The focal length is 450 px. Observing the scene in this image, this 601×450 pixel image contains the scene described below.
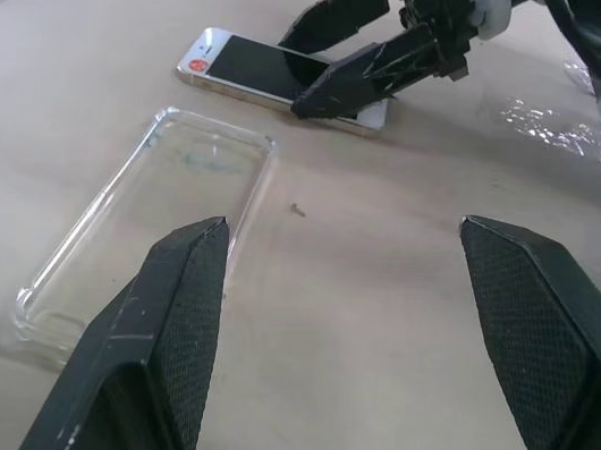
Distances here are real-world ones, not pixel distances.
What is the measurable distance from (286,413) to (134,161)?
120mm

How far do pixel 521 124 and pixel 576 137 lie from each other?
3.9 cm

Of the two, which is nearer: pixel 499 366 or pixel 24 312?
pixel 499 366

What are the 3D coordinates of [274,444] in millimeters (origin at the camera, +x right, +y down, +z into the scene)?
(-7, 62, 127)

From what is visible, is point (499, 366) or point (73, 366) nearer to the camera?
point (73, 366)

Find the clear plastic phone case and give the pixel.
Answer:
[149,226]

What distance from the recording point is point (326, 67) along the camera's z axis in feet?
0.855

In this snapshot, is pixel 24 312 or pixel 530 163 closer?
pixel 24 312

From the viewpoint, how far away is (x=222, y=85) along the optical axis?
0.757ft

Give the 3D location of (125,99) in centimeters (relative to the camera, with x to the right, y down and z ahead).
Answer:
(-8.4, -6.1, 21.4)

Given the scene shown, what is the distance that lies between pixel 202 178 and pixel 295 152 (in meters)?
0.048

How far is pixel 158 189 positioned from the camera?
183 mm

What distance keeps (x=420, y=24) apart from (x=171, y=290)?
0.637ft

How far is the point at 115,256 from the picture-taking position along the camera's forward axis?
0.159 meters

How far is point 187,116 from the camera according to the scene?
21.6 centimetres

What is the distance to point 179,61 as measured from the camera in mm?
243

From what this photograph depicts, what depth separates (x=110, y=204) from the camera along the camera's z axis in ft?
0.566

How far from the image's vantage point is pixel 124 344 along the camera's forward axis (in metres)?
0.061
